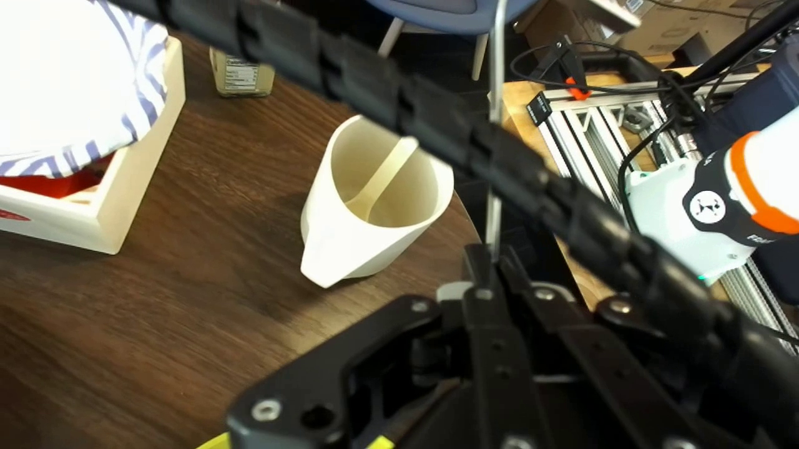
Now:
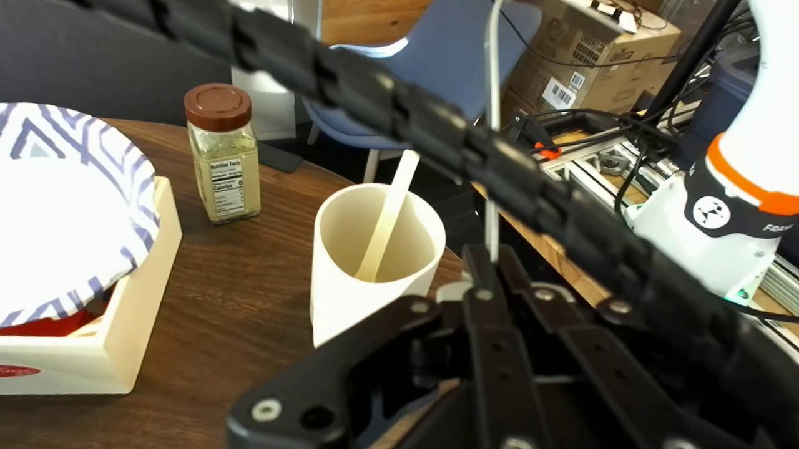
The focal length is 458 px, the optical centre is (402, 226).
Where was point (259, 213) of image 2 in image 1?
[269, 95]
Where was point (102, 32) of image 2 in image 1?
out of view
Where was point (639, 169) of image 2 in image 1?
[658, 135]
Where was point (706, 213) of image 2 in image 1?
[703, 207]
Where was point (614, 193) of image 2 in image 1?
[625, 153]
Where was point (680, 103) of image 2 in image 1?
[730, 75]
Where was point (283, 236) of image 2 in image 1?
[288, 127]
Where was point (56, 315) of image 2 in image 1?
[50, 174]
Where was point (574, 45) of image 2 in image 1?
out of view
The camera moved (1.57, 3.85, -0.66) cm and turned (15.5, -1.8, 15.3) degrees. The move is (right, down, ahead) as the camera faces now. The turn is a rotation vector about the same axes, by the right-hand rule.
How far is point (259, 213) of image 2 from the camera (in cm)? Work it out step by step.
In image 1: (269, 95)
Lens distortion: small
With the camera's turn undone = (269, 95) rotated by (-15.5, 1.8, -15.3) degrees = (275, 257)
Shift in y = 257 - 213 = 44 px
Pixels from centre = 257 - 226 = 31 px
Depth = (focal length * move down - pixels from centre * move ahead) / shift = (458 * 3.85 - 31 * (-0.66)) / 44 = (1763.3 - (-20.46)) / 44 = 1783.76 / 44 = 40.5 cm
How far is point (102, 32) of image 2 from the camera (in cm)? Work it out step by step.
In image 1: out of view, so can't triangulate
Depth ≈ 120.4 cm
